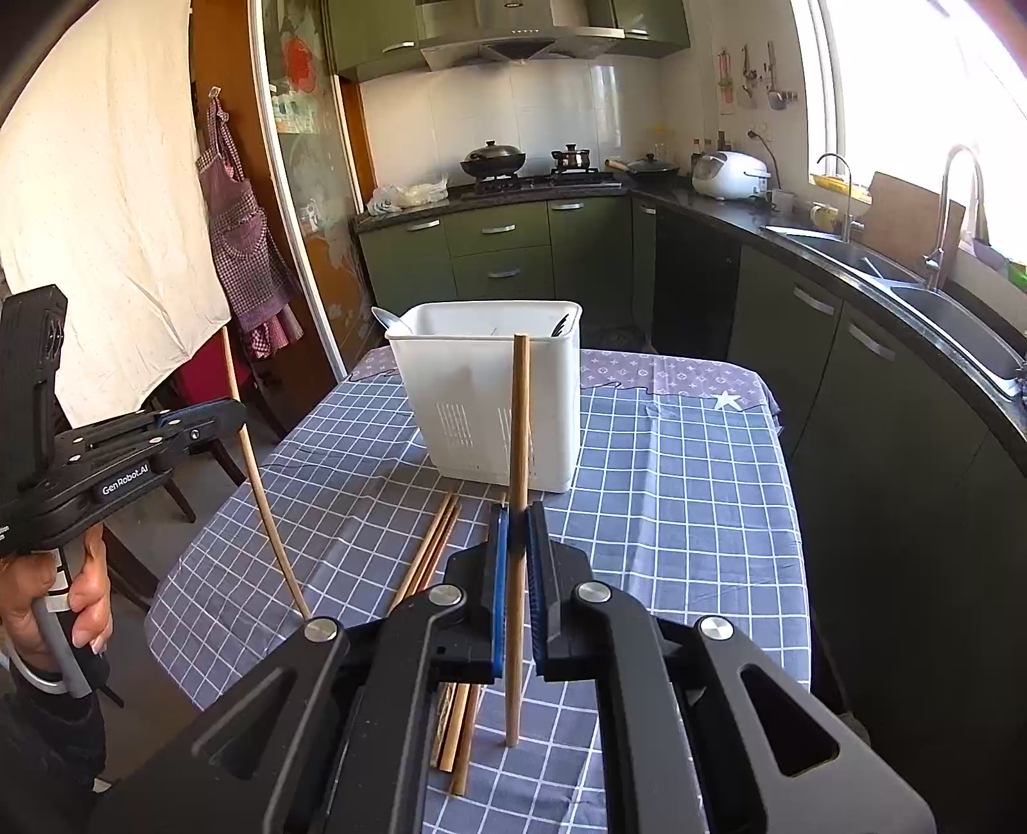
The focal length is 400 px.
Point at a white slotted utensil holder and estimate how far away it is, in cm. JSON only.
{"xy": [494, 398], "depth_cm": 29.4}
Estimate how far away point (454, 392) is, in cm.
30.2
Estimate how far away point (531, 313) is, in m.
0.301
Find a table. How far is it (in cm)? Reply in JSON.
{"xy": [674, 513], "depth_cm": 31.4}
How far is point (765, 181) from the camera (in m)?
1.129
